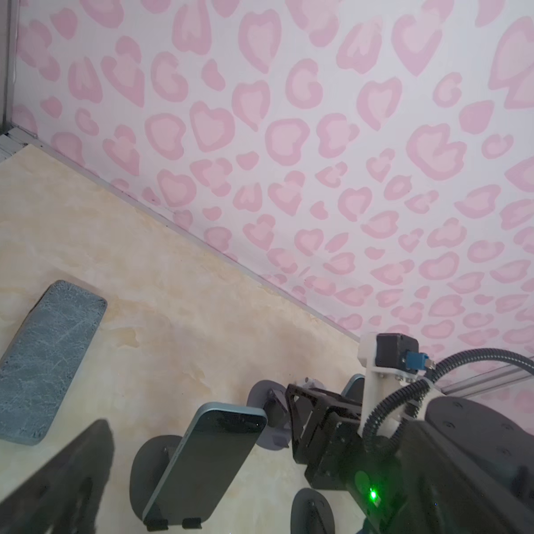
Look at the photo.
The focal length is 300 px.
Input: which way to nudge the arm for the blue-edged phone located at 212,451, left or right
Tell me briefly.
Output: The lateral correction needed for the blue-edged phone located at 212,451 is to the left.
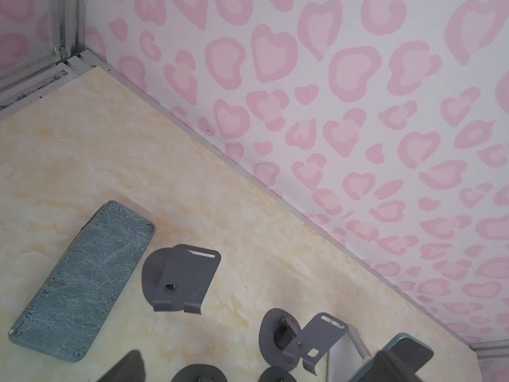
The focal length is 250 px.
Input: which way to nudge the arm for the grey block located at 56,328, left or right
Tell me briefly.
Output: The lateral correction needed for the grey block located at 56,328 is to the left.
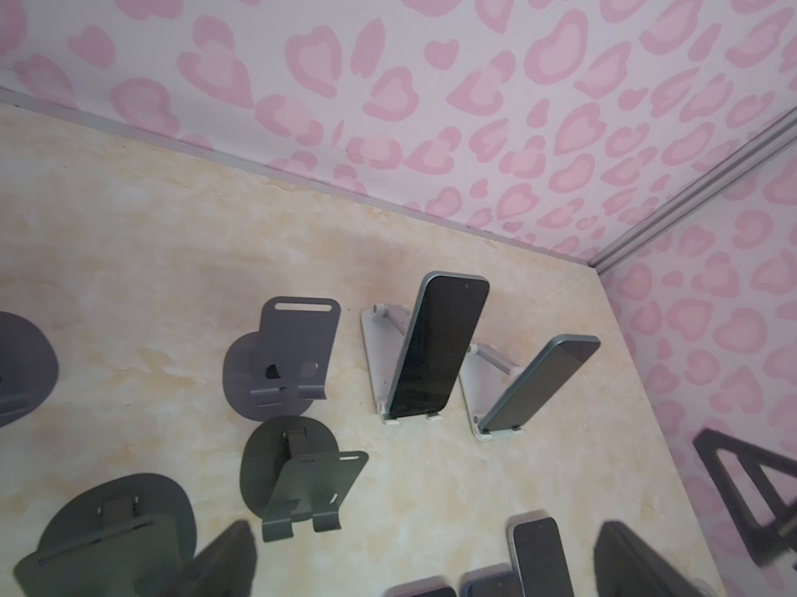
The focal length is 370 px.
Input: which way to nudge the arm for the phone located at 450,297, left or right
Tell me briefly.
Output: The lateral correction needed for the phone located at 450,297 is to the right.
